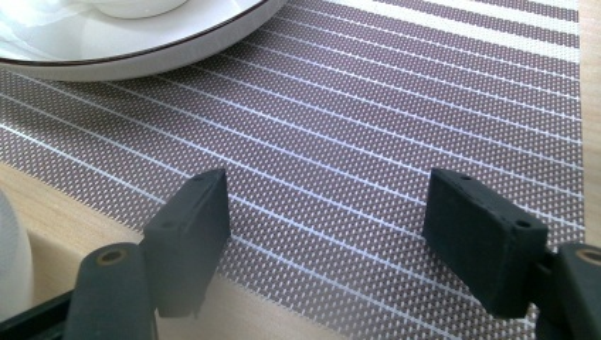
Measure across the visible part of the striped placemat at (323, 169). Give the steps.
Physical size ~ 21.8 cm
Endpoints: (20, 169), (581, 169)
Apparent size = 581 - 20 = 561 px
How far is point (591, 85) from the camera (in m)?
0.138
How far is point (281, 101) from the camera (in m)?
0.136
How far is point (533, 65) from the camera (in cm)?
14.5
